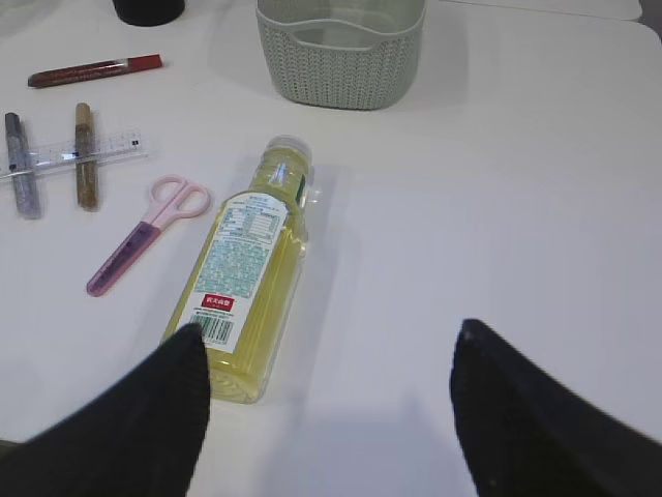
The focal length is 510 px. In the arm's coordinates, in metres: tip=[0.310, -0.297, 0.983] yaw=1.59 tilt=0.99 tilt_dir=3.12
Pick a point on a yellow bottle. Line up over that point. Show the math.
Yellow bottle: at (249, 269)
Where the gripper would land: (305, 466)
Error right in the image ≈ -0.037 m
Error up in the image ≈ 0.105 m
Image right, in the arm's axes = (cos(yaw), sin(yaw)) = (cos(1.59), sin(1.59)) = (-0.019, 1.000)
Image up, in the arm's axes = (-sin(yaw), cos(yaw)) = (-1.000, -0.019)
Move = error right * image right + error up * image up = -0.037 * (-0.019, 1.000) + 0.105 * (-1.000, -0.019) = (-0.104, -0.039) m
New position = tip + move = (0.310, -0.297) + (-0.104, -0.039) = (0.206, -0.336) m
Length of the move = sqrt((-0.104)^2 + (-0.039)^2) = 0.111 m
Lined up before moving (within 0.02 m)? 0.111 >= 0.02, so no
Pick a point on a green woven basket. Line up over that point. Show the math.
Green woven basket: at (341, 53)
Where the gripper would land: (305, 466)
Error right in the image ≈ 0.028 m
Error up in the image ≈ 0.318 m
Image right, in the arm's axes = (cos(yaw), sin(yaw)) = (cos(1.59), sin(1.59)) = (-0.019, 1.000)
Image up, in the arm's axes = (-sin(yaw), cos(yaw)) = (-1.000, -0.019)
Move = error right * image right + error up * image up = 0.028 * (-0.019, 1.000) + 0.318 * (-1.000, -0.019) = (-0.319, 0.022) m
New position = tip + move = (0.310, -0.297) + (-0.319, 0.022) = (-0.009, -0.275) m
Length of the move = sqrt((-0.319)^2 + 0.022^2) = 0.320 m
Lined up before moving (within 0.02 m)? 0.320 >= 0.02, so no
